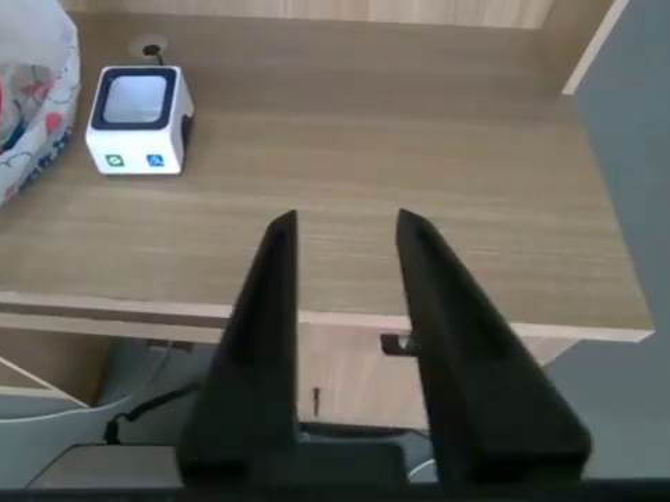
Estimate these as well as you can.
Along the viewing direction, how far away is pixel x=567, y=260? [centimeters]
approximately 44.3 cm
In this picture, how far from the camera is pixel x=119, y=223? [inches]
approximately 17.3 in
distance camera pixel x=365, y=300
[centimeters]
approximately 40.8 cm
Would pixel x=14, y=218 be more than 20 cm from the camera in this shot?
yep
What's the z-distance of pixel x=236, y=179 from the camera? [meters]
approximately 0.476 m
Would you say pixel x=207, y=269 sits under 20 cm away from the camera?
nope
